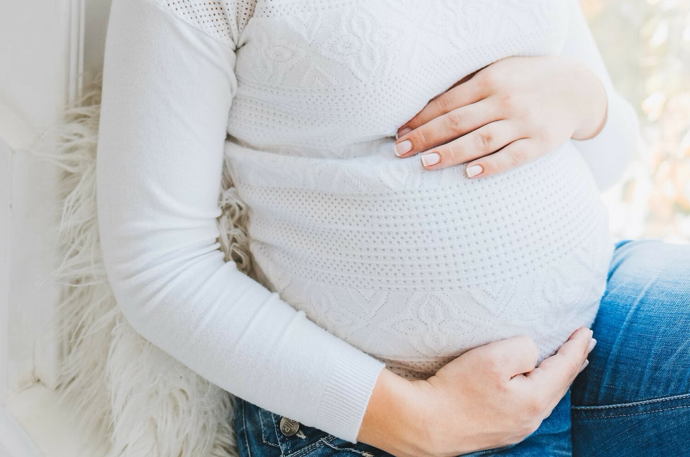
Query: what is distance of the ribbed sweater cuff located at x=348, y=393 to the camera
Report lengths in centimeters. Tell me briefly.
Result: Roughly 58.0cm.
